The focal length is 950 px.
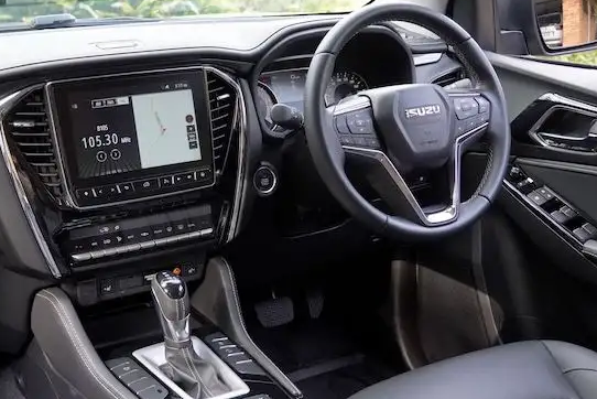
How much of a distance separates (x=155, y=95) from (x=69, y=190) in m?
0.33

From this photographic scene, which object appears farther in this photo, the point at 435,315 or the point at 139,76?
the point at 435,315

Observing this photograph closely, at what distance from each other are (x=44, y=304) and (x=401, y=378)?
93cm

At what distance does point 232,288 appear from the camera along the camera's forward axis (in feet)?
8.77

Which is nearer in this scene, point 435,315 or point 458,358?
point 458,358

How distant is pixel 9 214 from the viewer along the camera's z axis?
7.59ft

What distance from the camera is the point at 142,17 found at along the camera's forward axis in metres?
3.04

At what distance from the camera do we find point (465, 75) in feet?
8.98

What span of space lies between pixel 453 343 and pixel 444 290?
0.18m

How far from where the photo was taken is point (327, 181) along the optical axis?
2309 mm

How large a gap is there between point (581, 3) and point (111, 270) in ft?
5.70

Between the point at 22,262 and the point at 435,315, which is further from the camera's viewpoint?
the point at 435,315

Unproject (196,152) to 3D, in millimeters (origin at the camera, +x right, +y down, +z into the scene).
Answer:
(-271, -124, 2508)

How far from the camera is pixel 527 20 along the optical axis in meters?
3.15

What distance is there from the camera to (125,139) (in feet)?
7.79

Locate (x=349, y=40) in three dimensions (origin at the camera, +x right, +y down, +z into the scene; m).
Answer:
(0.14, -0.43, 2.57)

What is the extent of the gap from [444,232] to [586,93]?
746 millimetres

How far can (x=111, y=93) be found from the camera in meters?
2.36

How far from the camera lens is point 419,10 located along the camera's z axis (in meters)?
2.43

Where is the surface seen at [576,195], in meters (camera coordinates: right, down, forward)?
(0.80, -0.01, 2.78)

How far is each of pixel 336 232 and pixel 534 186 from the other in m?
0.61
